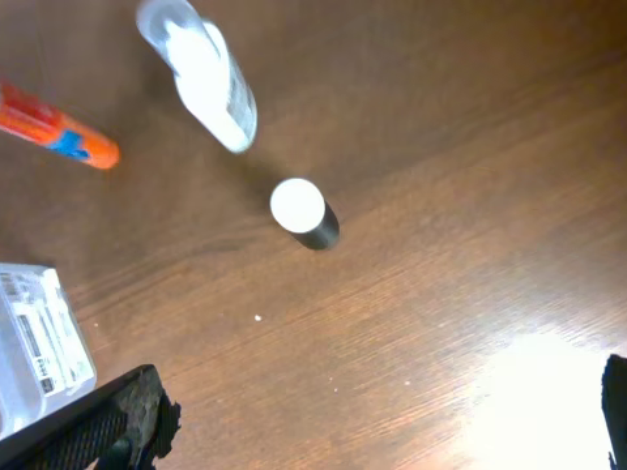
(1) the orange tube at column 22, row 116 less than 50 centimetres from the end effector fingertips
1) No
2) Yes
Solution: 2) Yes
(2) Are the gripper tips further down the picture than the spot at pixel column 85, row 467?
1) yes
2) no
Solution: 2) no
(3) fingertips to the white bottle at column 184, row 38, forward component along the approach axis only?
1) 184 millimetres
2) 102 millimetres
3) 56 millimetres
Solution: 1) 184 millimetres
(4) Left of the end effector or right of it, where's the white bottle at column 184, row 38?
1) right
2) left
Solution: 2) left
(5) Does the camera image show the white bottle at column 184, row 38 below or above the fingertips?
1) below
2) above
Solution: 2) above
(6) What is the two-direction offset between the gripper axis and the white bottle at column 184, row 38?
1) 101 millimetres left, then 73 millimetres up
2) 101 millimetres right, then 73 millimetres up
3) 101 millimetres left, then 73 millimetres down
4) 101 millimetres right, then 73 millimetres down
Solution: 1) 101 millimetres left, then 73 millimetres up
